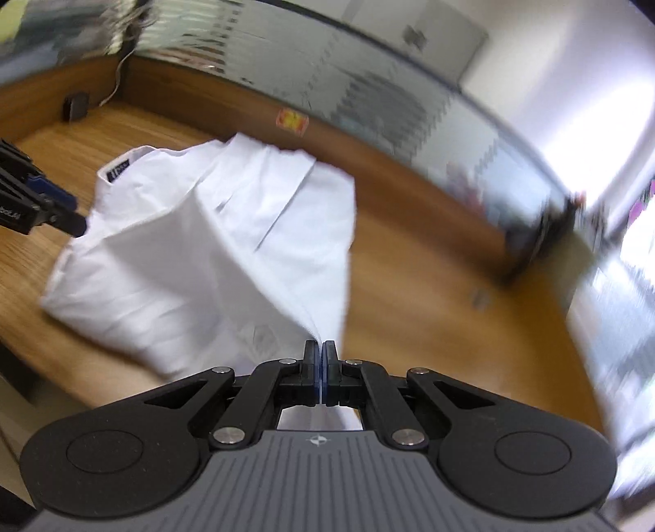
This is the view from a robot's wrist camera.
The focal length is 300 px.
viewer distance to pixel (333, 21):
41.6 cm.
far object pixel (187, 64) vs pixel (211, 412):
Pixel (187, 64).
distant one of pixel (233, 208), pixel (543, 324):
Pixel (543, 324).
